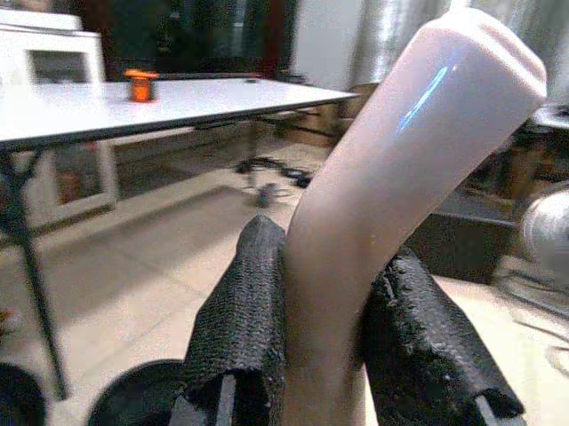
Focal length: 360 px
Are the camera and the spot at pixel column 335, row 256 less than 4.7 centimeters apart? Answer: nope
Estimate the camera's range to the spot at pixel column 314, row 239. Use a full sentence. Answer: Seen from the camera, the spot at pixel column 314, row 239 lies at a depth of 7.1 centimeters.
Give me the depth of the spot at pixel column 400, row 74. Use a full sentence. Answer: The spot at pixel column 400, row 74 lies at roughly 6.7 centimeters from the camera.
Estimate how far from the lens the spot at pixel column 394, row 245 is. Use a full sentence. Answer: Relative to the camera, the spot at pixel column 394, row 245 sits at a depth of 7.1 centimeters.
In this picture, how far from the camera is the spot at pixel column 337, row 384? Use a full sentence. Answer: The estimated depth of the spot at pixel column 337, row 384 from the camera is 7.7 centimeters.
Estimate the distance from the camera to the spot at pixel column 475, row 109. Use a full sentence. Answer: The distance between the camera and the spot at pixel column 475, row 109 comes out to 6.3 centimeters.
